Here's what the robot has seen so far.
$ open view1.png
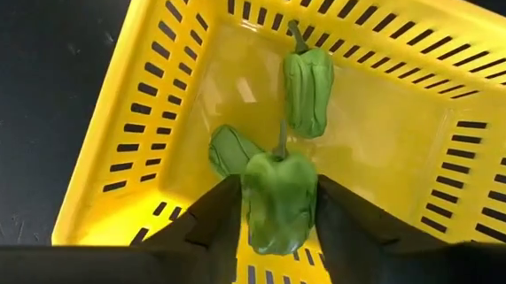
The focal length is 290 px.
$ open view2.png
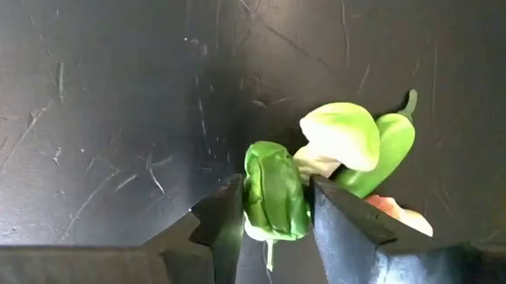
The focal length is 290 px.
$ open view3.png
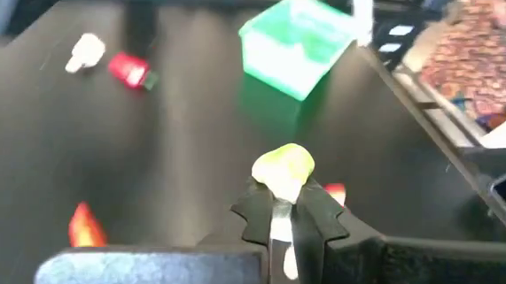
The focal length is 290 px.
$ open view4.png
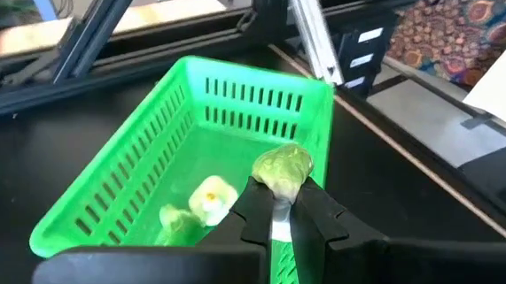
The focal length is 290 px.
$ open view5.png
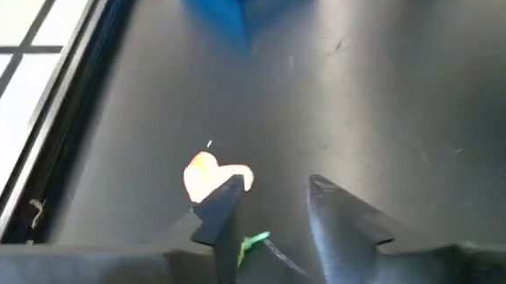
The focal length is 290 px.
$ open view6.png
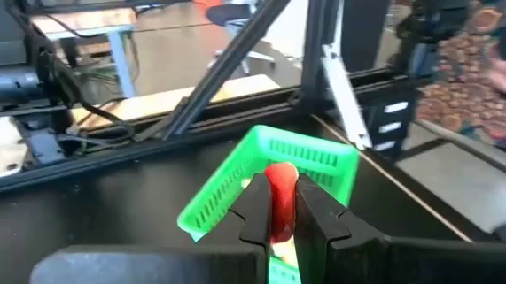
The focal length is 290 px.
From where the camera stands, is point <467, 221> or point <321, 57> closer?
Point <467, 221> is in front.
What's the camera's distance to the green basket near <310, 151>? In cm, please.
Approximately 30.1 cm.
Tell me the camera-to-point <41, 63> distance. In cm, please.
Somewhere near 27.9 cm.
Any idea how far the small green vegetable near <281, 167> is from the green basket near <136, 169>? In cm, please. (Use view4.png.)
~10.9 cm
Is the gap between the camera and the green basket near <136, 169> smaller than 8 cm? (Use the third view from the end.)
no
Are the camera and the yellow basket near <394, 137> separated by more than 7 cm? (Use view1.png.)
yes
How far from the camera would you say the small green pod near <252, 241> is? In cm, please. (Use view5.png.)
Around 15.6 cm.
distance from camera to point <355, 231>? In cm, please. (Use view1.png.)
7.0 cm.
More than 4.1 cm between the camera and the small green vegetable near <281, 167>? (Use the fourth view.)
yes
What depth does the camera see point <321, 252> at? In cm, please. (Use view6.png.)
It's roughly 7.0 cm from the lens.
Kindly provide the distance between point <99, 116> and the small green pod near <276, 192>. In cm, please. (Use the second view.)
7.1 cm
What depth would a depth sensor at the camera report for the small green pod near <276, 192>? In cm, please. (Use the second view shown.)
Its depth is about 9.3 cm.
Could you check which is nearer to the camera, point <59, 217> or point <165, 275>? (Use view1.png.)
Closer: point <165, 275>
